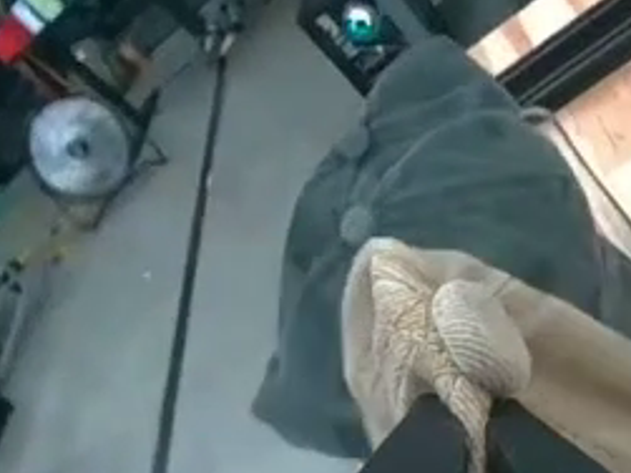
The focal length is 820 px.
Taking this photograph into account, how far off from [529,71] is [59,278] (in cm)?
376.3

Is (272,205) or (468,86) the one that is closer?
(468,86)

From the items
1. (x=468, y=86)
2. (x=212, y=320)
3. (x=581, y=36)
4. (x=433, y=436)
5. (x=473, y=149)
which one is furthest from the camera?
(x=212, y=320)

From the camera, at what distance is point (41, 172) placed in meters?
4.082

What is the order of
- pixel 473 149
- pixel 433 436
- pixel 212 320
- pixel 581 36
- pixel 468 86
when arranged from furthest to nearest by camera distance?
pixel 212 320 > pixel 581 36 > pixel 468 86 > pixel 473 149 > pixel 433 436

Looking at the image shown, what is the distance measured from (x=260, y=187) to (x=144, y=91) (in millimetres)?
1903

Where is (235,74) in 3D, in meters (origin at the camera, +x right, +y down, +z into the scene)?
(-0.393, -0.814, 4.255)

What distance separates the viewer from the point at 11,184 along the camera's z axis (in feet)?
14.860

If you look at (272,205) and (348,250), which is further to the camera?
(272,205)

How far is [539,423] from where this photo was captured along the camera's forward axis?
9.1cm

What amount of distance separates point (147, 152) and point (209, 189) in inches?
37.31

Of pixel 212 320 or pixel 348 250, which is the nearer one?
pixel 348 250

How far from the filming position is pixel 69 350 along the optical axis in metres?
3.409

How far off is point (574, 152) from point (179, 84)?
14.576 feet

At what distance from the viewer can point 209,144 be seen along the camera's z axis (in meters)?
3.839

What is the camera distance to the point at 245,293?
265.0cm

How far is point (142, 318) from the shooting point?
3102mm

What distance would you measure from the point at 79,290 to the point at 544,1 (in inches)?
131.78

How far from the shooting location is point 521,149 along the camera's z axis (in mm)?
334

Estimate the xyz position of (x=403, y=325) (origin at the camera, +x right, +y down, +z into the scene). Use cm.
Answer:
(1.2, 1.2, 11.2)

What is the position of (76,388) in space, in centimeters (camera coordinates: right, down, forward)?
(-88.6, 57.5, 311.8)

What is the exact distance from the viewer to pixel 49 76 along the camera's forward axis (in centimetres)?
425.5

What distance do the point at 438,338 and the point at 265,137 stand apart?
10.931ft
